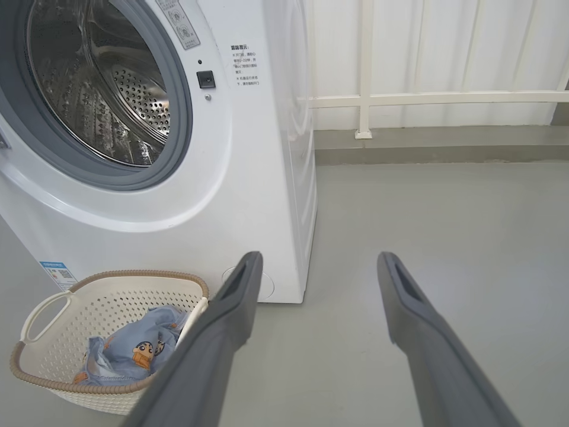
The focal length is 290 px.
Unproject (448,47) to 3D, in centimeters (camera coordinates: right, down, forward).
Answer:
(59.3, -60.4, 101.1)

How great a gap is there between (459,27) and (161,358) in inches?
51.07

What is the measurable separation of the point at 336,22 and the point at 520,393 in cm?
115.4

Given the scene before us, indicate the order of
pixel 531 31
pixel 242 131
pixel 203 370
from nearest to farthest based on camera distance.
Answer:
1. pixel 203 370
2. pixel 242 131
3. pixel 531 31

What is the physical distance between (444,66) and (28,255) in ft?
4.980

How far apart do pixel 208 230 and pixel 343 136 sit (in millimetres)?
882

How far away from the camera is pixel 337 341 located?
54.1 centimetres

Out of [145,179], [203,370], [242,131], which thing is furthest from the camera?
[145,179]

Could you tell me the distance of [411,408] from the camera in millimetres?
424

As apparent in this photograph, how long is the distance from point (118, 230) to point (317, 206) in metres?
0.561

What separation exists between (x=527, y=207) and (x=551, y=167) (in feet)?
1.117

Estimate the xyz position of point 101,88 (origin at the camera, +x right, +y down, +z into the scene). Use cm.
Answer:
(-40.7, -27.7, 67.5)

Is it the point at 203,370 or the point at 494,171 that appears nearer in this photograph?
the point at 203,370

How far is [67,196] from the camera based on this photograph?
0.550m

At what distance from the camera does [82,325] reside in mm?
566

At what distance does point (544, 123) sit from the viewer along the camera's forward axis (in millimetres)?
1162

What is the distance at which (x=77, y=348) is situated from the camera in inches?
21.70

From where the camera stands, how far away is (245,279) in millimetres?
85

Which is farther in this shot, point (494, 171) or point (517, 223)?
point (494, 171)

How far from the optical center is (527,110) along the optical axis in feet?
3.776

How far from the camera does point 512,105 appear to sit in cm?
115.2

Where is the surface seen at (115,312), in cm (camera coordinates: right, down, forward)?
(-34.1, 20.0, 61.6)

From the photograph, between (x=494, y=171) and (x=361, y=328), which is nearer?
(x=361, y=328)
